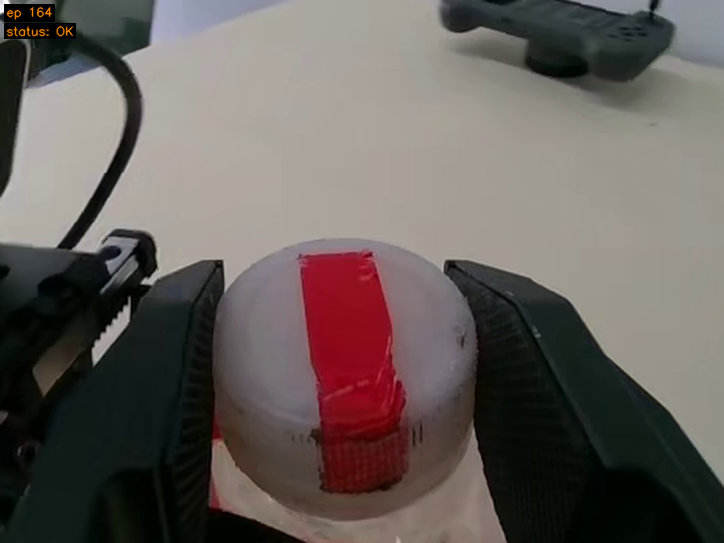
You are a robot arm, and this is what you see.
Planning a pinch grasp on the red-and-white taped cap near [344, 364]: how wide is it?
The red-and-white taped cap near [344, 364] has a width of 0.034 metres.
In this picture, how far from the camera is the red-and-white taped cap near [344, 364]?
The red-and-white taped cap near [344, 364] appears at a camera distance of 0.079 metres.
